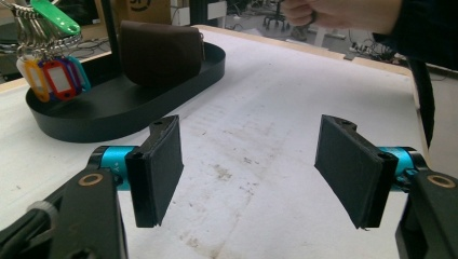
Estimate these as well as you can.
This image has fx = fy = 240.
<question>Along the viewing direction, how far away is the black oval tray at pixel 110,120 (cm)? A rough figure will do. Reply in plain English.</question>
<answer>From the viewpoint of this photo, the black oval tray at pixel 110,120 is 24 centimeters away.</answer>
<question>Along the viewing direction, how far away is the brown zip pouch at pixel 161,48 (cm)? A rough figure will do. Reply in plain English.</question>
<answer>From the viewpoint of this photo, the brown zip pouch at pixel 161,48 is 31 centimeters away.</answer>
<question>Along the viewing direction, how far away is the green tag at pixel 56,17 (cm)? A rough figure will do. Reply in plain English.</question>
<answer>From the viewpoint of this photo, the green tag at pixel 56,17 is 24 centimeters away.</answer>
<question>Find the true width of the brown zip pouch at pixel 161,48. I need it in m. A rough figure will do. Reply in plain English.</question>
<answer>The span of the brown zip pouch at pixel 161,48 from edge to edge is 0.11 meters.</answer>
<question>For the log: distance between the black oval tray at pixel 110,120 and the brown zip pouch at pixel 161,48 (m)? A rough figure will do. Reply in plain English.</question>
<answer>The direct distance between the black oval tray at pixel 110,120 and the brown zip pouch at pixel 161,48 works out to 0.12 meters.</answer>
